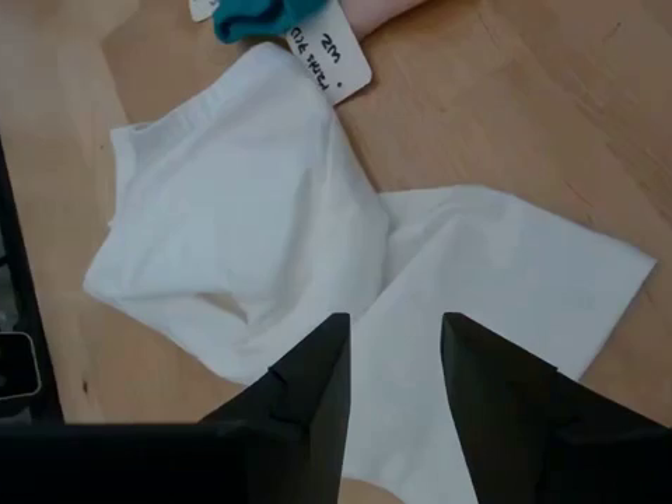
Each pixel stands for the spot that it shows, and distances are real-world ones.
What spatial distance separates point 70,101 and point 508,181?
31.9 cm

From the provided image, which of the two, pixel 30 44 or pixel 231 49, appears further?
pixel 30 44

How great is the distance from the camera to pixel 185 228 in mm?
236

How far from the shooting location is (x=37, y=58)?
0.370 meters

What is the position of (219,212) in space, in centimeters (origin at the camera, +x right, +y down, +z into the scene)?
(-5.7, -2.0, 22.7)

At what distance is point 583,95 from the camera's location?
7.56 inches

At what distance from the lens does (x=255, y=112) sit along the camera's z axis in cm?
23.6

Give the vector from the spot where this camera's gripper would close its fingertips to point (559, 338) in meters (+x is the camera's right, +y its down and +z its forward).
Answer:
(0.075, 0.015, 0.069)

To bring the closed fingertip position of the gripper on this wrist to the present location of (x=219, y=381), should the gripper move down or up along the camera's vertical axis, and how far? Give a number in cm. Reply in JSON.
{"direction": "down", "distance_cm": 5.1}

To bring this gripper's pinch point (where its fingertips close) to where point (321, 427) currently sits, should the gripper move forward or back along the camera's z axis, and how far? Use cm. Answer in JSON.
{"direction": "back", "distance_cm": 4.4}

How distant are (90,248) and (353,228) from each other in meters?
0.200

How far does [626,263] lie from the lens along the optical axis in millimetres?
172

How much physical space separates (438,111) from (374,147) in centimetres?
3.6

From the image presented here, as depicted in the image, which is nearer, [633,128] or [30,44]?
[633,128]

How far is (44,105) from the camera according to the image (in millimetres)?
356

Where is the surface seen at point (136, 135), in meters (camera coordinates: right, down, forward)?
(-0.112, -0.066, 0.258)

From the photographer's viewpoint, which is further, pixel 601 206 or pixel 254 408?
pixel 601 206

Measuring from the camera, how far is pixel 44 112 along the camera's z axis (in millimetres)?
355

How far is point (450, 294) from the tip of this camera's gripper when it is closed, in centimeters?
9.4

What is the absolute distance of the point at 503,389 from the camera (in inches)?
2.75

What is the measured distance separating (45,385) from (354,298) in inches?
8.73

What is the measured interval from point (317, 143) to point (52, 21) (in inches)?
11.77

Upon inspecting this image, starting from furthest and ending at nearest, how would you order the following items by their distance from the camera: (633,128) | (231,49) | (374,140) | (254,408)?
(231,49), (374,140), (633,128), (254,408)

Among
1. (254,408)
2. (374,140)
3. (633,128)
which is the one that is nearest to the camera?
(254,408)

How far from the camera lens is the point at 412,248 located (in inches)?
8.01

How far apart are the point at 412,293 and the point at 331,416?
131mm

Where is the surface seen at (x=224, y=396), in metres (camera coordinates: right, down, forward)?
(-0.059, 0.077, 0.243)
